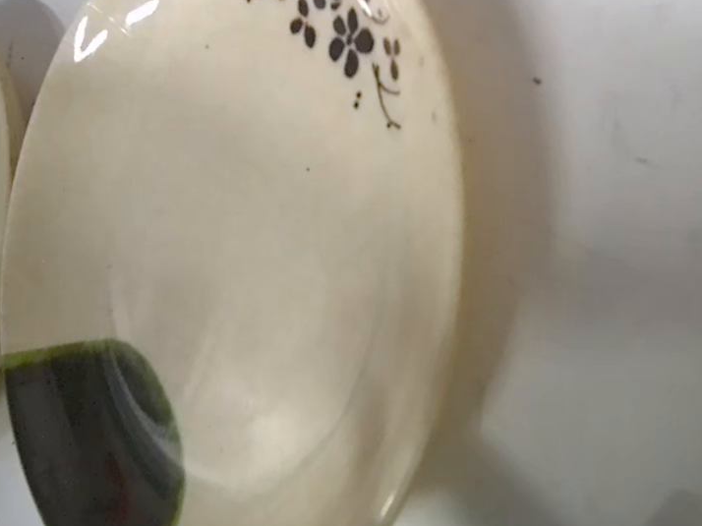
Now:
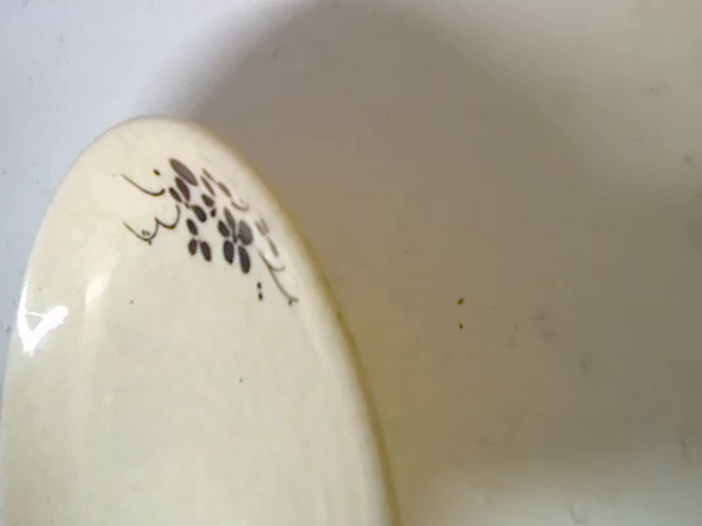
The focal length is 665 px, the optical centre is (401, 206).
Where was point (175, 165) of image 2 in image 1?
moved
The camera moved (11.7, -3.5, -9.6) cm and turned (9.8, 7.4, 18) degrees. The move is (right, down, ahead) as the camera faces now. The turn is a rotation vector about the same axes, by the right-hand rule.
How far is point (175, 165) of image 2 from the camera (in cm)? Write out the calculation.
Match in image 1: it moved, so can't triangulate
Estimated depth ≈ 14.6 cm
